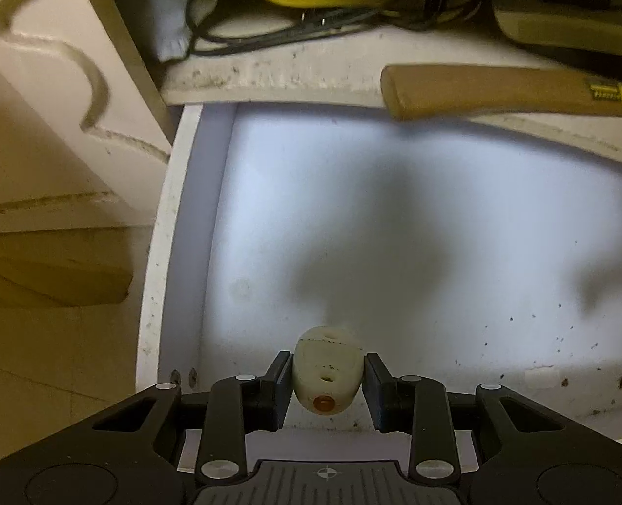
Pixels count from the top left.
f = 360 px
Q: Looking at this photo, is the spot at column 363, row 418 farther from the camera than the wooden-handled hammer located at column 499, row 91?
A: yes
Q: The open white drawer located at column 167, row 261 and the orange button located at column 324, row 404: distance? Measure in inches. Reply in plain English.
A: The straight-line distance between the open white drawer located at column 167, row 261 and the orange button located at column 324, row 404 is 4.2 in.
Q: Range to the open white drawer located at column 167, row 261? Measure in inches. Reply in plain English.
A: Looking through the camera, the open white drawer located at column 167, row 261 is about 6.9 in away.
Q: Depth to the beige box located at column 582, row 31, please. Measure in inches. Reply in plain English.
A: Relative to the camera, the beige box located at column 582, row 31 sits at a depth of 6.3 in.
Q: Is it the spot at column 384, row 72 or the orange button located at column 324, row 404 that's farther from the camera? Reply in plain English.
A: Of the spot at column 384, row 72 and the orange button located at column 324, row 404, the more remote from the camera is the spot at column 384, row 72.
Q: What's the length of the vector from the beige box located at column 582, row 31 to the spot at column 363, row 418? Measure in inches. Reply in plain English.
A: The vector from the beige box located at column 582, row 31 to the spot at column 363, row 418 has a length of 12.0 in.
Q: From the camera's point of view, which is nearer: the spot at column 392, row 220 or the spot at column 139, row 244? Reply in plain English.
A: Between the spot at column 392, row 220 and the spot at column 139, row 244, the one that comes first in depth is the spot at column 392, row 220.
